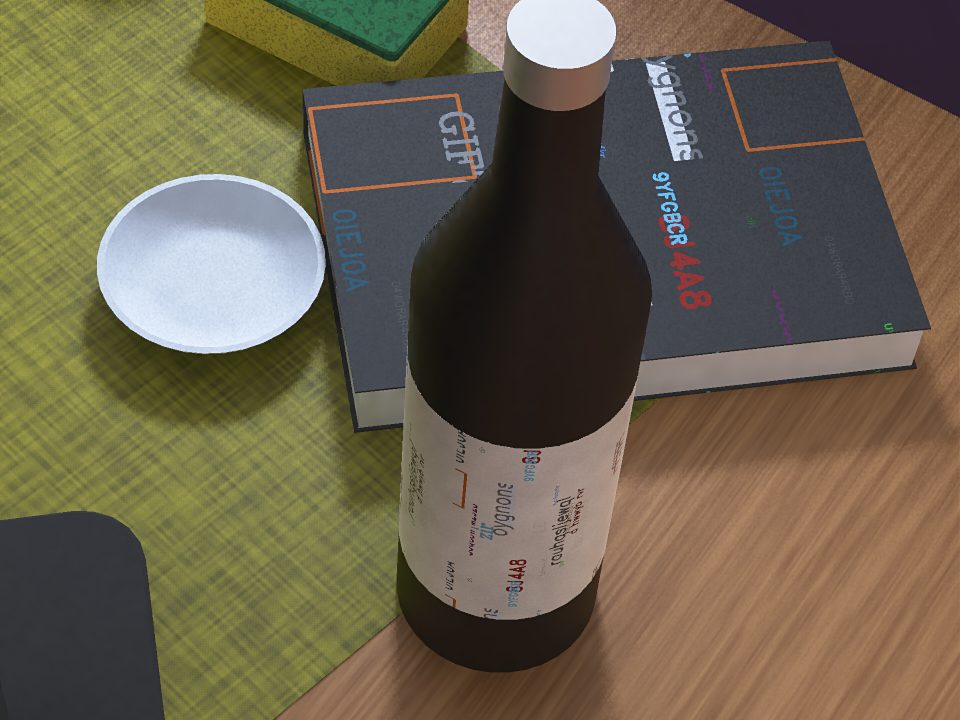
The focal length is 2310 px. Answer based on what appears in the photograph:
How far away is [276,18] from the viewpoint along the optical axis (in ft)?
3.30

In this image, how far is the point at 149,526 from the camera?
0.88 m

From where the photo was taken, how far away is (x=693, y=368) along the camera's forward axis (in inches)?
36.21

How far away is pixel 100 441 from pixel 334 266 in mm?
116

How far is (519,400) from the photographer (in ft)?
2.33

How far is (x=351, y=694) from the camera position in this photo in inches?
33.32

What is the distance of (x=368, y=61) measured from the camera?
992mm

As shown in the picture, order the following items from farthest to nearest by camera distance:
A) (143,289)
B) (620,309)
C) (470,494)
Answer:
1. (143,289)
2. (470,494)
3. (620,309)

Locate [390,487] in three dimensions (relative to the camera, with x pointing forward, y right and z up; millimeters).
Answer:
(899, -35, -50)

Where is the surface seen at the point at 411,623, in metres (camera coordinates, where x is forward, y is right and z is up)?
(0.860, -0.025, -0.098)

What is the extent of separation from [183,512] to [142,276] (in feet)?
0.37

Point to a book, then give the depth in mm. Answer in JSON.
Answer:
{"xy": [692, 186], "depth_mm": 959}

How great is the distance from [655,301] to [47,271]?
25.0 cm

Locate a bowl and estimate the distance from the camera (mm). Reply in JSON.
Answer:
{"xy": [211, 263], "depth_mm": 953}

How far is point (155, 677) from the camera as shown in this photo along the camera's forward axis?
83.5cm

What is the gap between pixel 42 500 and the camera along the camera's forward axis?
0.89 meters

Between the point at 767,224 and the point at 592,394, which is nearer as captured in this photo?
the point at 592,394

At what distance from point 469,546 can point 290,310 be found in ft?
0.60

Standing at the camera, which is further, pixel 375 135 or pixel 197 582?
pixel 375 135
